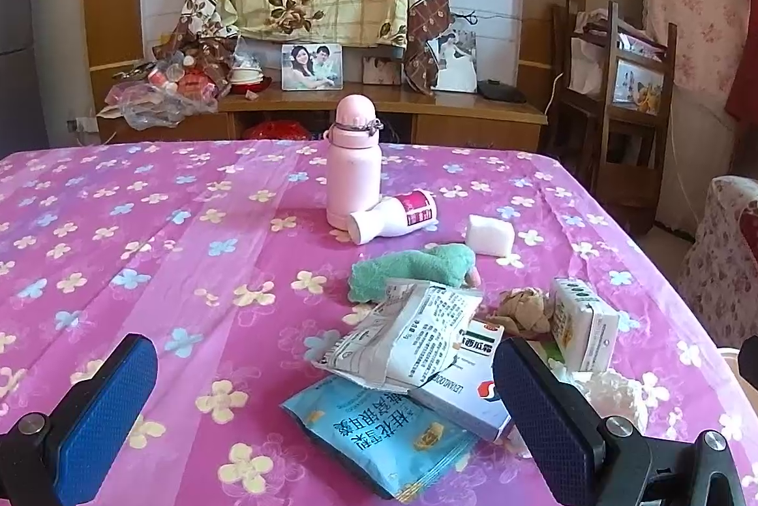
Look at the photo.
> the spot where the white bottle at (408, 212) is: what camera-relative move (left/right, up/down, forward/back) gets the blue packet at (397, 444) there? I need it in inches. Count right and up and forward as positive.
[2.1, 6.5, 9.7]
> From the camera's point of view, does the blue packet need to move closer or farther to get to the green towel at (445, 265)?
farther
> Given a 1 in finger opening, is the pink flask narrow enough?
no
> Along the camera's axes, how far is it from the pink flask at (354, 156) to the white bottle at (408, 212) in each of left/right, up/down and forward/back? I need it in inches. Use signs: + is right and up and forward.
[2.6, -2.6, 0.5]
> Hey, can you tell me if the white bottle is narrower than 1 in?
no
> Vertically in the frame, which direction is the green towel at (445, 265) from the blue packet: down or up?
up
